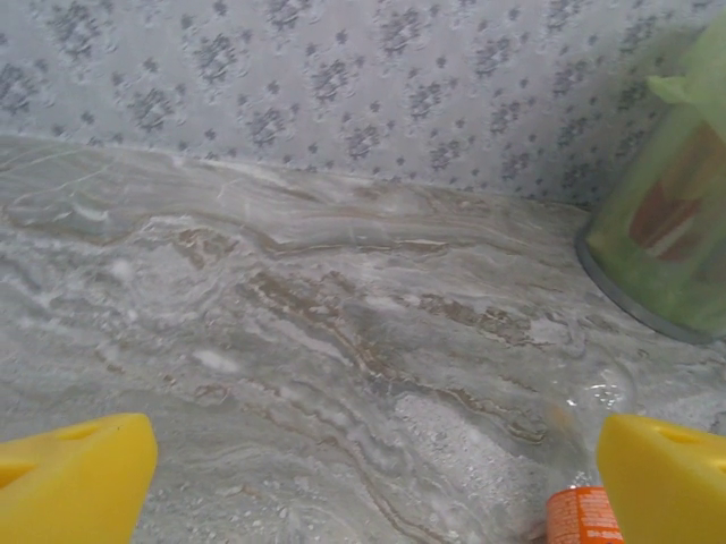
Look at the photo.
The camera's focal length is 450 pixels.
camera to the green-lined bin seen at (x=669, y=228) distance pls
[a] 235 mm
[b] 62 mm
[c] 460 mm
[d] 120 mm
c
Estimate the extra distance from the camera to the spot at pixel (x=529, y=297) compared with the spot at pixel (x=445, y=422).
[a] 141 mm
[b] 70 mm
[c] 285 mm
a
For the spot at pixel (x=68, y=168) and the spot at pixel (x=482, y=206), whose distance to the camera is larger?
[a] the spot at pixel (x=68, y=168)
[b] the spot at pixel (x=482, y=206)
b
